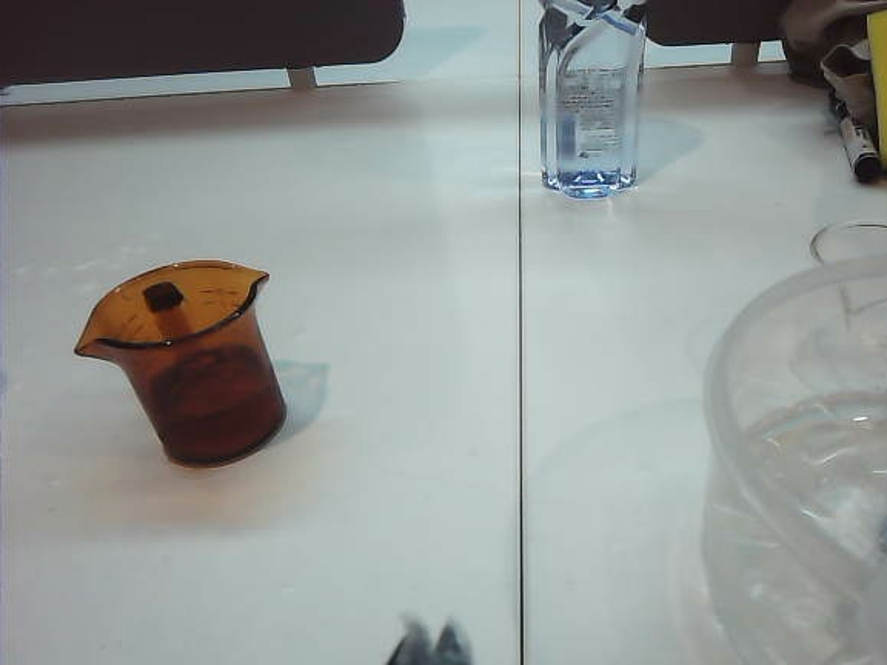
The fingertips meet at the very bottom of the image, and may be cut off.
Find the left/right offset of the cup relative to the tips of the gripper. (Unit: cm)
10.5 cm to the left
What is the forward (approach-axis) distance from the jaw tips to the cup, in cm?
15.0 cm
